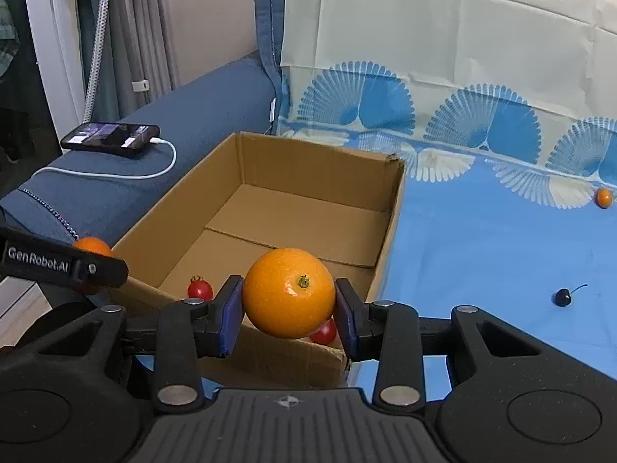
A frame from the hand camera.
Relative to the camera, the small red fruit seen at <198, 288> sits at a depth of 444 mm.
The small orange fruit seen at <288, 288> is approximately 31 mm in width.
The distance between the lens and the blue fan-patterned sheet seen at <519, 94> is 683 mm.
